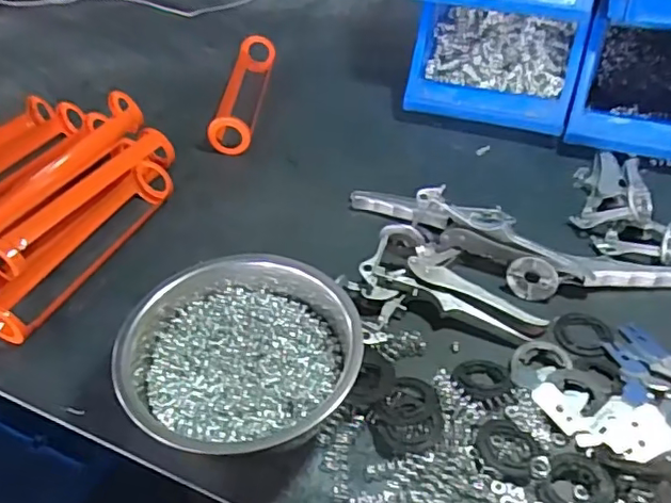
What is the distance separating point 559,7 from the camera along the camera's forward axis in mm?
682

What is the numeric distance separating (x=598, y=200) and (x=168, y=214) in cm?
47.7

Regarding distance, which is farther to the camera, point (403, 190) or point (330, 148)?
point (330, 148)

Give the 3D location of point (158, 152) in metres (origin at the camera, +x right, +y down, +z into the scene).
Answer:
(-0.215, -0.120, 0.719)

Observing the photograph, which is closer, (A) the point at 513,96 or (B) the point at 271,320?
(B) the point at 271,320

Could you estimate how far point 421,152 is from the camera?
754mm

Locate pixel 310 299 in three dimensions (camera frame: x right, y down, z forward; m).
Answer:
(-0.022, 0.043, 0.538)

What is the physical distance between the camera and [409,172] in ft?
2.36

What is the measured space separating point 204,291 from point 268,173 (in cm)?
25.4

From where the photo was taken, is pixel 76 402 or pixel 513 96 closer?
pixel 76 402

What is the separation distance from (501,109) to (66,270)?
54.4 cm

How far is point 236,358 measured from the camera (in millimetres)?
502

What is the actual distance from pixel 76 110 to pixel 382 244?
487 millimetres

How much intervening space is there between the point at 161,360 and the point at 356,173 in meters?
0.35

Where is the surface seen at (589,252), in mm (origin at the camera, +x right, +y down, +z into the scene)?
(255, 1, 624)

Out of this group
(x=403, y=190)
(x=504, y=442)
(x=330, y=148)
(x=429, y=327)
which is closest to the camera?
(x=504, y=442)

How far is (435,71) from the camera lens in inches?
31.34

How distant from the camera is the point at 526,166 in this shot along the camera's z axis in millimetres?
726

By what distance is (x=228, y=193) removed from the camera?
0.72m

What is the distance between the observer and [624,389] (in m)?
0.49

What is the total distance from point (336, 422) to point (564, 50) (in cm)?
54.8

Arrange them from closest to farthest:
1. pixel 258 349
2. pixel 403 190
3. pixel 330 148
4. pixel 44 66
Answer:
pixel 258 349 → pixel 403 190 → pixel 330 148 → pixel 44 66

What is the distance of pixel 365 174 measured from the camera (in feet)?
2.38
